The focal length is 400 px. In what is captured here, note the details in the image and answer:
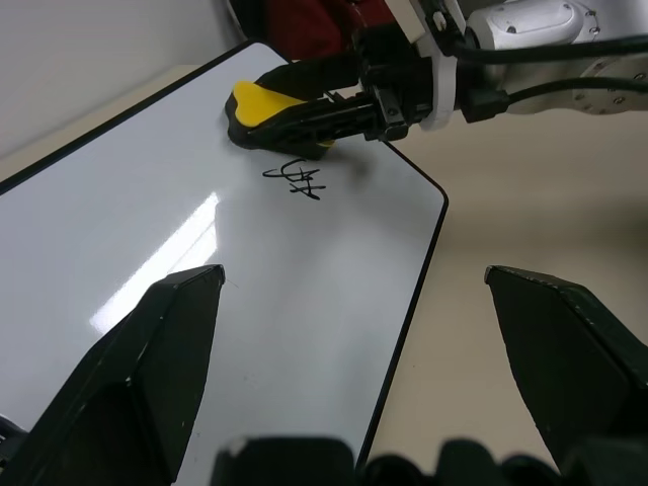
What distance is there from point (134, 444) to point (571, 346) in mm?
77

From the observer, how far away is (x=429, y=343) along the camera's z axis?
9.36 inches

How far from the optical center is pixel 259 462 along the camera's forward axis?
4.7 centimetres

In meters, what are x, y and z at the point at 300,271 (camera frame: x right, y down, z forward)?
(-0.013, 0.014, 0.219)

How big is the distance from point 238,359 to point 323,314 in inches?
2.10

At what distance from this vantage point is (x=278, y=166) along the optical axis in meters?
0.248

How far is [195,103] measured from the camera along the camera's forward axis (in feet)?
0.784

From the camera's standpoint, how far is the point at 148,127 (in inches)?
8.43

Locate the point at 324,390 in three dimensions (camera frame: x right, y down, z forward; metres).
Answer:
(0.001, 0.070, 0.193)

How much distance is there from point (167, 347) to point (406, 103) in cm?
19.2

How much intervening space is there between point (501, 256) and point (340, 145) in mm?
140

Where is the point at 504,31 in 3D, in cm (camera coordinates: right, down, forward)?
(9.2, -10.9, 20.1)

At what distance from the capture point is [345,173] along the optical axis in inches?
10.86

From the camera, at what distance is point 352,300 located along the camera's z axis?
228mm

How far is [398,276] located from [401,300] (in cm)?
1.6

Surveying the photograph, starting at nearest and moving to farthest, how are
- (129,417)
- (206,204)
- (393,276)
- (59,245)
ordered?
1. (129,417)
2. (59,245)
3. (206,204)
4. (393,276)

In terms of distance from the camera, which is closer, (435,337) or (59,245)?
(59,245)

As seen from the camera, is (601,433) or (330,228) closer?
(601,433)

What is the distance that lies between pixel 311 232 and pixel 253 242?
0.038 meters

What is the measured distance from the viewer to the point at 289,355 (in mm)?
193

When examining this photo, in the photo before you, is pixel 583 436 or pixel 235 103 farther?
pixel 235 103

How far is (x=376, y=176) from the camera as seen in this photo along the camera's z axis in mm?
291

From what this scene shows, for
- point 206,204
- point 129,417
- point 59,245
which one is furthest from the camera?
point 206,204
